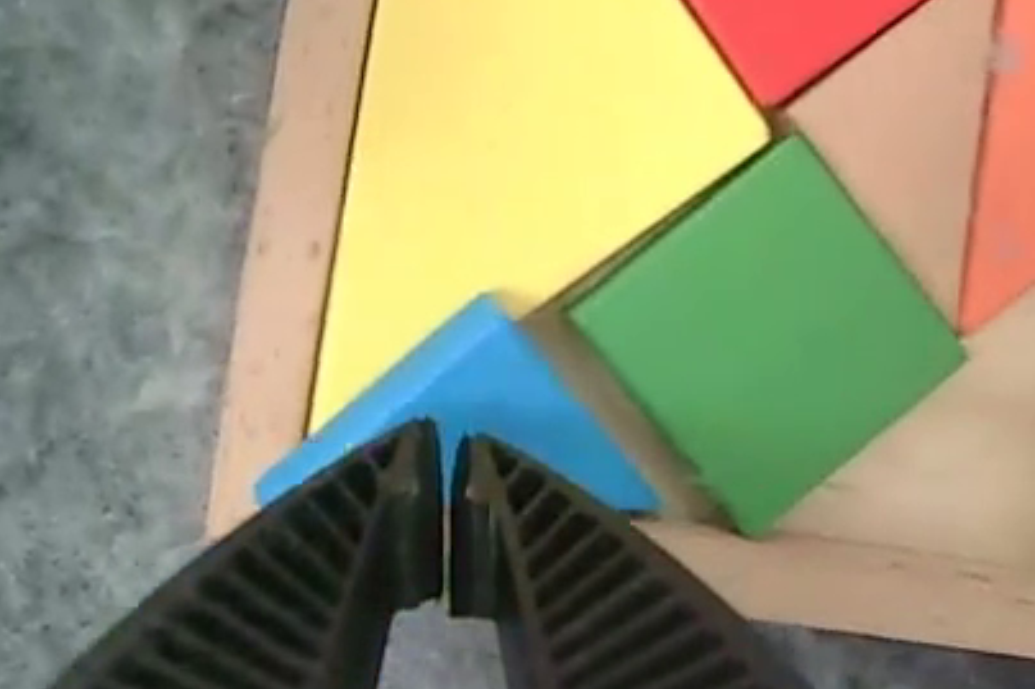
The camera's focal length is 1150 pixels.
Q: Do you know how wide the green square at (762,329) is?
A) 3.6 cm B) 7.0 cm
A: A)
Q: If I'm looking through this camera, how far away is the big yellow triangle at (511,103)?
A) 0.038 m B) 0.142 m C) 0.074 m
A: B)
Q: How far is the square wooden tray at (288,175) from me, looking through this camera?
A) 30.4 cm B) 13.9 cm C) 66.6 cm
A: B)
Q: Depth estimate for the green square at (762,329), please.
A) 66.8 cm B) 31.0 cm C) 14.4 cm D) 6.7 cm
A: C)
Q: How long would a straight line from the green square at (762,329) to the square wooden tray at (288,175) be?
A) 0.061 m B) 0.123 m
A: A)
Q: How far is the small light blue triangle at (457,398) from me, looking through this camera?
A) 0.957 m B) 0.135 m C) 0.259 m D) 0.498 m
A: B)
